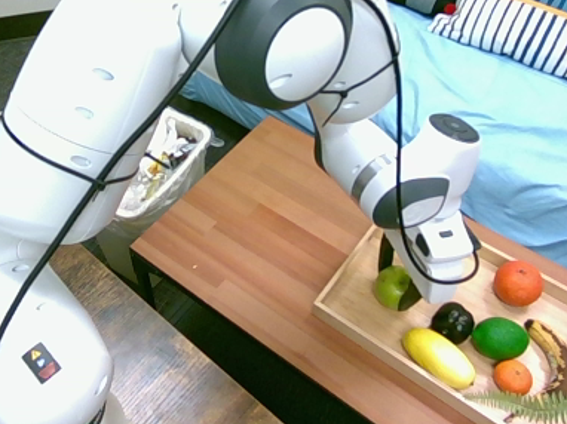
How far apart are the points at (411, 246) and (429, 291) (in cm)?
7.3
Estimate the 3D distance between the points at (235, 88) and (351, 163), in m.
0.389
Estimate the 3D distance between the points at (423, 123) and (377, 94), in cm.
23.3
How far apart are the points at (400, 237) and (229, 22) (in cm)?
60.9
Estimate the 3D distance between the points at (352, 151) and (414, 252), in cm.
20.6
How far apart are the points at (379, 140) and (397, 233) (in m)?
0.209
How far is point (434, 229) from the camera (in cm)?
79.9
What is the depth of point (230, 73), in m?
0.404
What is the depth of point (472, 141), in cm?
73.1
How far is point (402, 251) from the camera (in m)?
0.887
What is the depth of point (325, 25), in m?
0.396
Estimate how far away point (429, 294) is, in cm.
81.4
